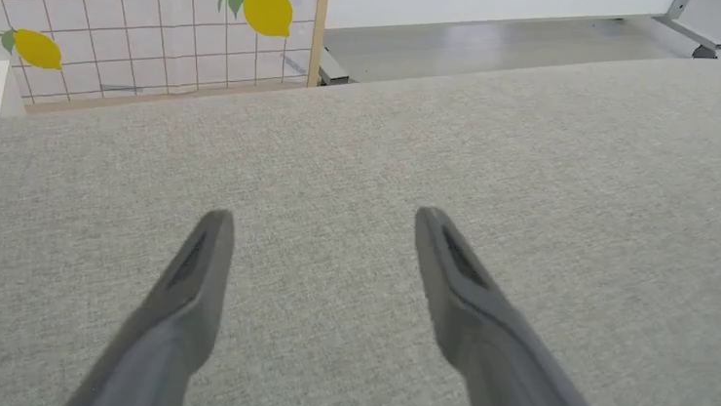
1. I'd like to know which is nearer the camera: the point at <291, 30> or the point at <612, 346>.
The point at <612, 346>
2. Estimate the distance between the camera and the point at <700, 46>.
56.7 inches
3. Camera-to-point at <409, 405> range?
5.7 inches
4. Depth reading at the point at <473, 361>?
3.4 inches
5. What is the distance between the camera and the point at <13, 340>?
5.2 inches
